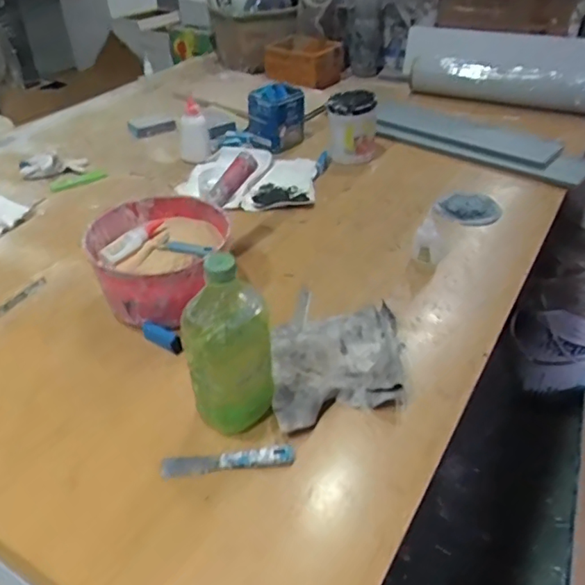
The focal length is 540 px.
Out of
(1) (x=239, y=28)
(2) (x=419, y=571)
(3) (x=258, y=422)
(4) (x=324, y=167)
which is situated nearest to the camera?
(3) (x=258, y=422)

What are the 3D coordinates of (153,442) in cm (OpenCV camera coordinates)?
(-15.8, 17.1, 61.5)

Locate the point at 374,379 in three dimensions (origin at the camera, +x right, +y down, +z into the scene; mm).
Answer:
(96, 103, 637)

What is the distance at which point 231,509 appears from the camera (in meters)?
0.55

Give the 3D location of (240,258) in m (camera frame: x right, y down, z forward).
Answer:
(-0.082, -0.053, 0.853)

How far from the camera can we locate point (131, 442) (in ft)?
2.02

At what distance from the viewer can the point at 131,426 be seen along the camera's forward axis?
2.075ft

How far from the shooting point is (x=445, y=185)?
1168 millimetres

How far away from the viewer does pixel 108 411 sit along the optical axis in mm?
648

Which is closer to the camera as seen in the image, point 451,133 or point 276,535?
point 276,535

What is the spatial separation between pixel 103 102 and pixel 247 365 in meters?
1.12

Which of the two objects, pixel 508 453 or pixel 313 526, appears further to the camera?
pixel 508 453

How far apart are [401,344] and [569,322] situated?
3.035 ft

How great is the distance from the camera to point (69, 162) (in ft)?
3.62

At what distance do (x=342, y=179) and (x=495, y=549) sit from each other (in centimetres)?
92.9

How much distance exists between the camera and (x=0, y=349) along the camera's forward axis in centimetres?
71.4

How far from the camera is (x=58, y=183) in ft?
3.52

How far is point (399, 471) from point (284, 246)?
1.508ft

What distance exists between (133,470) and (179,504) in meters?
0.07

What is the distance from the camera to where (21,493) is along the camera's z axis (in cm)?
56.5

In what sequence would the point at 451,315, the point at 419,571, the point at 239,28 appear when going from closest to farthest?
the point at 451,315 → the point at 419,571 → the point at 239,28

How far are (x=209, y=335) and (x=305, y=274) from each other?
396 millimetres

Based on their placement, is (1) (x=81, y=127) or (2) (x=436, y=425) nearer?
(2) (x=436, y=425)
